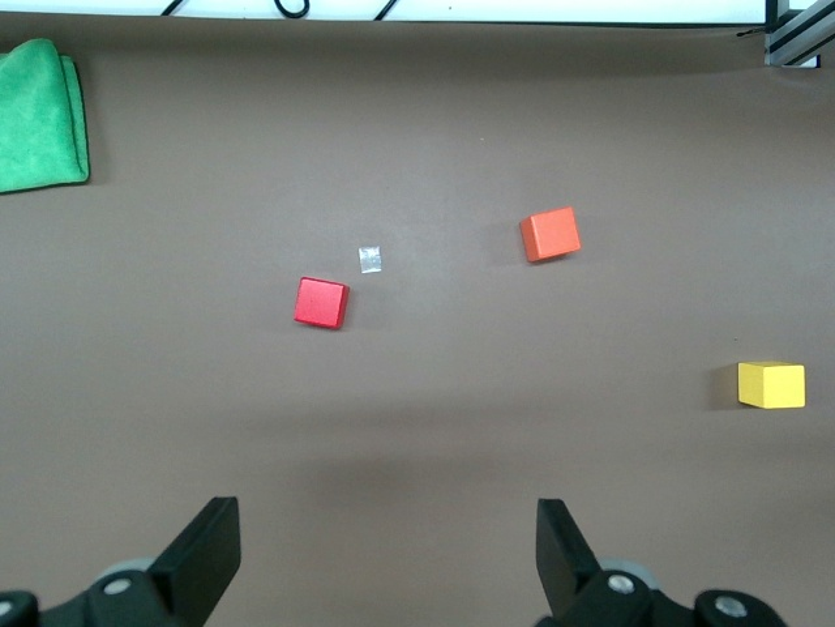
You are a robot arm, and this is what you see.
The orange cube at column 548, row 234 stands 5cm high.
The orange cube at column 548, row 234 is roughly 6cm across.
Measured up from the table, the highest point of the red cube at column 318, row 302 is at 5cm.
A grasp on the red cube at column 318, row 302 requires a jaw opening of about 5cm.
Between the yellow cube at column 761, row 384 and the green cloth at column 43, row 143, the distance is 87cm.
